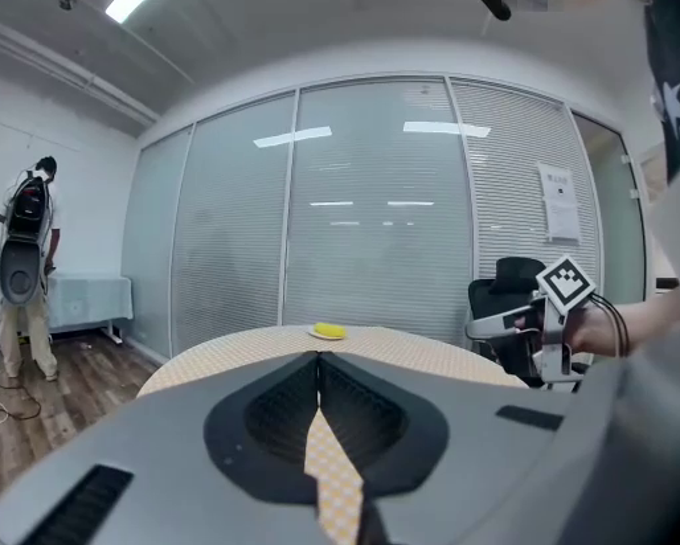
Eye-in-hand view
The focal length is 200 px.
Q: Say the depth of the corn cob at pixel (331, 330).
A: around 32.6 in
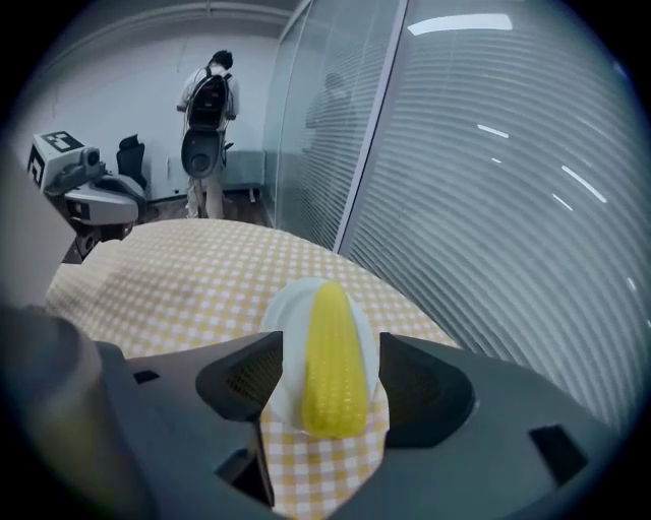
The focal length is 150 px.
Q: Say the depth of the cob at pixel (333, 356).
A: around 4.6 in
